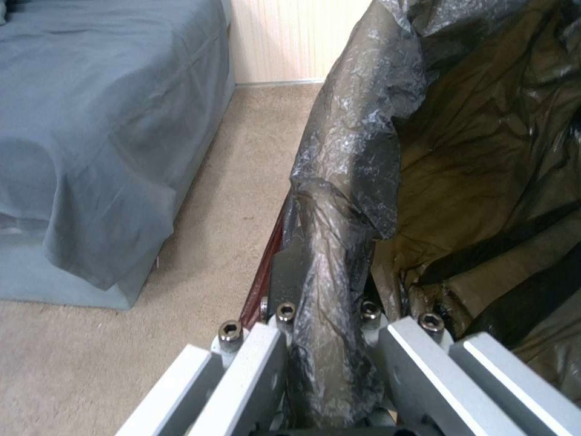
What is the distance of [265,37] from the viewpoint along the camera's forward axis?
3.296ft

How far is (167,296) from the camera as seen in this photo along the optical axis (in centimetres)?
58.9

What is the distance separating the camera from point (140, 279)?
1.930 ft

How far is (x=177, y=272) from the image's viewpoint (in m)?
0.622

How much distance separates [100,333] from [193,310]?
17.8 centimetres

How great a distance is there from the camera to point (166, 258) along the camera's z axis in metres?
0.647

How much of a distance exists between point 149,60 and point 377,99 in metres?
0.525

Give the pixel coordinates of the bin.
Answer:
(376, 138)

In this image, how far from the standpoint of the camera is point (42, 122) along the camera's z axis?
39.8 cm

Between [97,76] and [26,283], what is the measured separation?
339 millimetres

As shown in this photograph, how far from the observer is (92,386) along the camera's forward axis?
497 millimetres

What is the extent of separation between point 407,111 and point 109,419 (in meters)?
0.542

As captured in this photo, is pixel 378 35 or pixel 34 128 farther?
pixel 34 128

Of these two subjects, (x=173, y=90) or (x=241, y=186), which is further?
(x=241, y=186)

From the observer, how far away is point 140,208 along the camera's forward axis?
0.461 meters

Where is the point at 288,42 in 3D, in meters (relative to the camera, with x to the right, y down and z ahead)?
(-0.002, -0.458, 1.007)

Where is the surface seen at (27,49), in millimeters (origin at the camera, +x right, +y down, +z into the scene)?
(-536, -265, 601)

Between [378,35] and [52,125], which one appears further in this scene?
[52,125]
